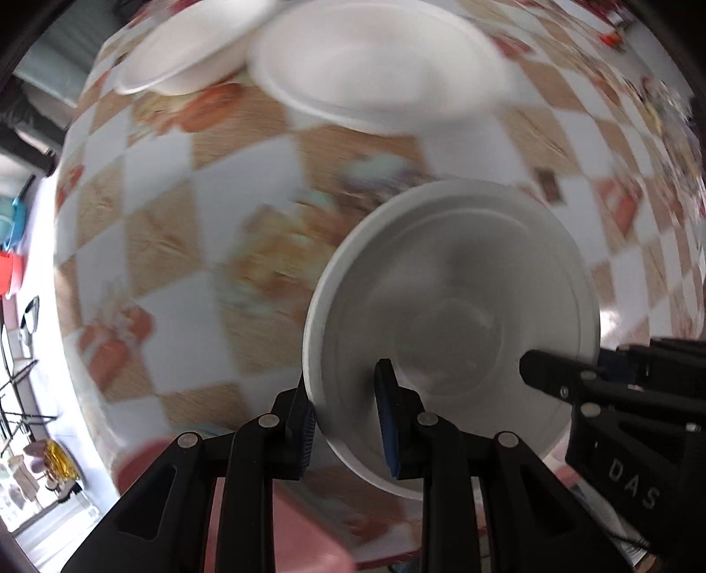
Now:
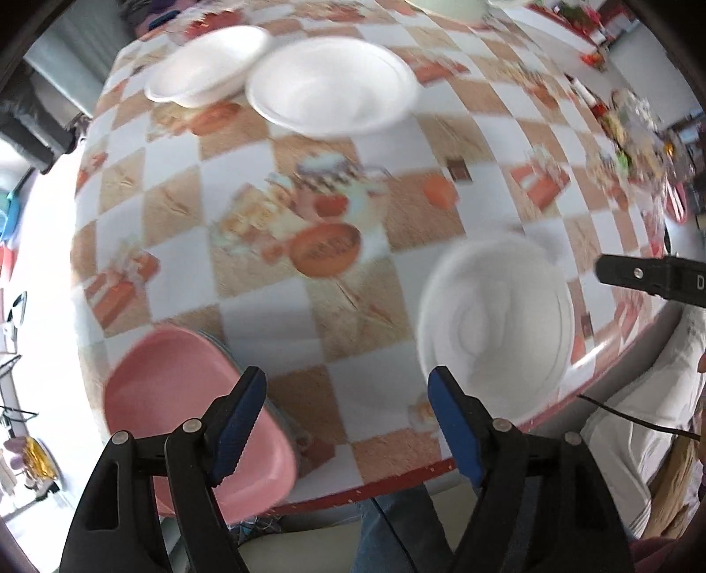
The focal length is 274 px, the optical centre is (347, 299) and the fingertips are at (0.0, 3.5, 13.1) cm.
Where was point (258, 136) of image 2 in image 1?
[274, 130]
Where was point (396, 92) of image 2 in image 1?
[475, 71]
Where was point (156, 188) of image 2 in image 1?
[140, 213]
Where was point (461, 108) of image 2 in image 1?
[539, 99]
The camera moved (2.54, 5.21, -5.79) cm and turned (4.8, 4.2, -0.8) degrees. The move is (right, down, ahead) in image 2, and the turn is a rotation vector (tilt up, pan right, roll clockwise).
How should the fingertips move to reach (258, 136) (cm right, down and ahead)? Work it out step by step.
Same point in image 1: (274, 130)
Lens distortion: too large to triangulate
Depth by eye ≈ 19.5 cm
Right of the camera ≈ -7.7 cm
Down from the camera ≈ -13.9 cm
From the fingertips = (right, down, depth) - fingertips = (-7.7, -13.9, 19.5) - (0.0, 3.5, 13.1) = (-7.7, -17.4, 6.4) cm
Between the fingers? no
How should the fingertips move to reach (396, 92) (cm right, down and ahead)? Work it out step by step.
Same point in image 1: (475, 71)
Lens distortion: too large to triangulate
Depth by eye ≈ 19.3 cm
Right of the camera ≈ 4.4 cm
Down from the camera ≈ -18.8 cm
From the fingertips = (right, down, depth) - fingertips = (4.4, -18.8, 19.3) - (0.0, 3.5, 13.1) = (4.4, -22.3, 6.2) cm
Between the fingers? no
